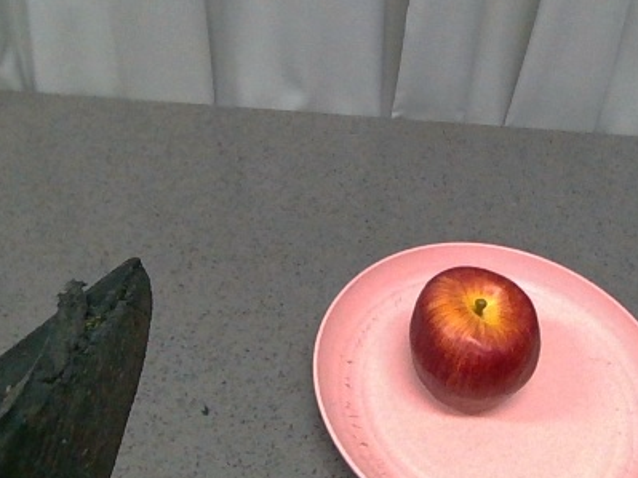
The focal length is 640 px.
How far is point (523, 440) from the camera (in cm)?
38.0
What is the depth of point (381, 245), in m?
0.535
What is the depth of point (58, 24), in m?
0.688
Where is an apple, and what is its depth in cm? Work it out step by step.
Pixel: (474, 328)
Edge pixels: (474, 267), (474, 411)
Apparent size = 411 - 267 = 144 px
Actual size ~ 8.4 cm
Depth = focal length * actual size / apparent size = 640 * 8.4 / 144 = 37.3 cm
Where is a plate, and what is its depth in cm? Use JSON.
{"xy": [578, 458], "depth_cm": 37.1}
